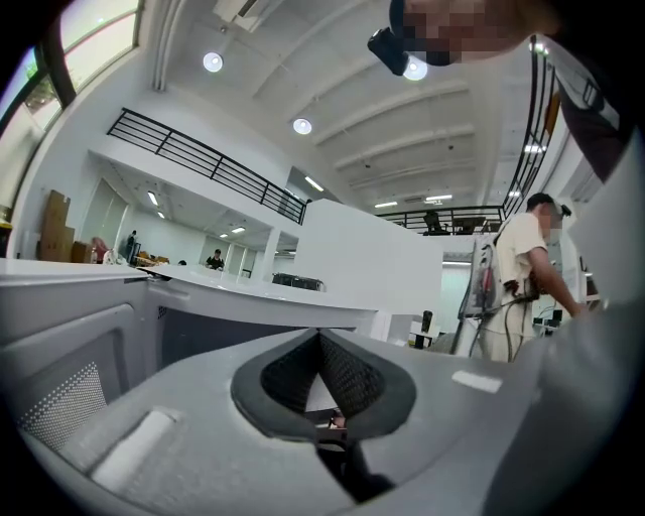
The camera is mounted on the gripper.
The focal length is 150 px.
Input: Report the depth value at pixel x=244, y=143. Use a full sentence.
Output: The range from the camera to pixel x=244, y=143 is 11.3 ft.
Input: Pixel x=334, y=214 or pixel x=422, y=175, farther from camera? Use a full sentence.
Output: Comparing pixel x=334, y=214 with pixel x=422, y=175, the object at greater depth is pixel x=422, y=175.
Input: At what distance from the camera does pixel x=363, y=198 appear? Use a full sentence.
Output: The camera is separated from pixel x=363, y=198 by 23.0 ft.
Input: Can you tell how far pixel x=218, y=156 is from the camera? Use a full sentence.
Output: Measured from the camera, pixel x=218, y=156 is 9.9 ft away.
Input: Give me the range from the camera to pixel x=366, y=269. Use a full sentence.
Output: Measured from the camera, pixel x=366, y=269 is 9.9 ft away.
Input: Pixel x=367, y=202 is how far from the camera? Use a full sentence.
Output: The estimated depth of pixel x=367, y=202 from the camera is 23.5 ft.
